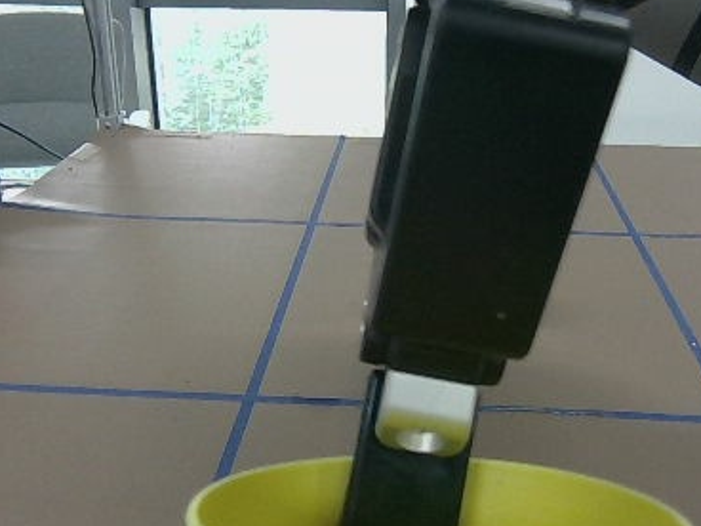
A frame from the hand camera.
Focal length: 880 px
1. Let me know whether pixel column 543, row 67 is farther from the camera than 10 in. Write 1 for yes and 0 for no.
0
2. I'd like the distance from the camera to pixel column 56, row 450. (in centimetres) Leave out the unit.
67.8
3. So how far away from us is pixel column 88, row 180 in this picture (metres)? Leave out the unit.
1.249
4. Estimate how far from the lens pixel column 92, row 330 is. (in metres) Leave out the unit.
0.849
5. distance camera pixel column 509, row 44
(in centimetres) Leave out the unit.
12.4
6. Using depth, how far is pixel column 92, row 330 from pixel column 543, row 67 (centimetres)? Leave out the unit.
77.9
